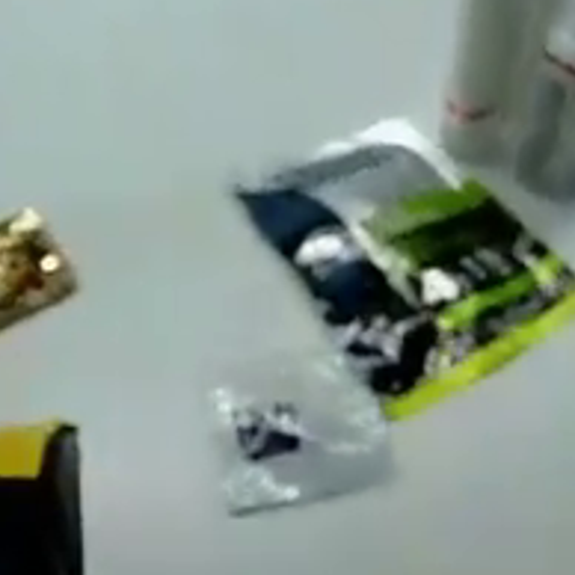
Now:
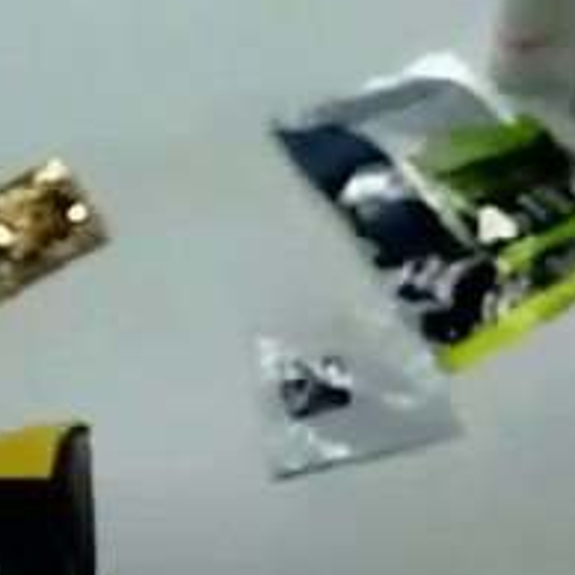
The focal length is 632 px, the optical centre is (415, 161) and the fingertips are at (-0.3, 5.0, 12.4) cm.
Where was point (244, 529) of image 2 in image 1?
[205, 560]
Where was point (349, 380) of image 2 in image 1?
[299, 428]
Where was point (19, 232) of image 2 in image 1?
out of view
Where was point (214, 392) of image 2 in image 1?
[176, 434]
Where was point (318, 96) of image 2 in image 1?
[277, 160]
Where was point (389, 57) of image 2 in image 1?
[346, 121]
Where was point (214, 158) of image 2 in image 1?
[179, 215]
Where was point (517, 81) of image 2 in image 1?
[466, 148]
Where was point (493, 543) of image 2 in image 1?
out of view
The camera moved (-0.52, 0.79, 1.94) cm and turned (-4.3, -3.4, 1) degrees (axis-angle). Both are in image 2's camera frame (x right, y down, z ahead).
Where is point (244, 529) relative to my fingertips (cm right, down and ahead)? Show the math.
Same point in image 1: (205, 560)
Lens distortion: too large to triangulate
Estimated depth ≈ 16.8 cm
Right of the camera ≈ -5.4 cm
Down from the camera ≈ 11.5 cm
Offset = (right, down, depth) - fingertips = (-5.4, 11.5, 16.8) - (-0.3, 5.0, 12.4) = (-5.1, 6.5, 4.4) cm
Between the fingers? no
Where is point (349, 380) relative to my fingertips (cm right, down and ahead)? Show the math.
Same point in image 1: (299, 428)
Lens distortion: too large to triangulate
Estimated depth ≈ 21.1 cm
Right of the camera ≈ -2.3 cm
Down from the camera ≈ 7.7 cm
Offset = (right, down, depth) - fingertips = (-2.3, 7.7, 21.1) - (-0.3, 5.0, 12.4) = (-2.0, 2.7, 8.7) cm
Between the fingers? no
